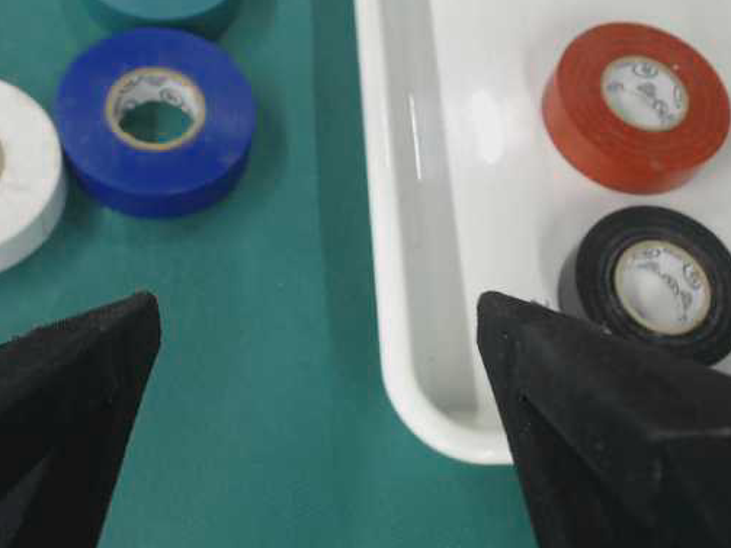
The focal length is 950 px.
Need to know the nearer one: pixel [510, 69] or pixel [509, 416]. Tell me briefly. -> That would be pixel [509, 416].
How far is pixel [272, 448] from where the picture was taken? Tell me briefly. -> 31 centimeters from the camera.
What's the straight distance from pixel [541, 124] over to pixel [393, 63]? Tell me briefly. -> About 7 centimeters apart.
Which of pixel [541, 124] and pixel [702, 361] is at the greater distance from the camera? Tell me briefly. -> Pixel [541, 124] is farther.
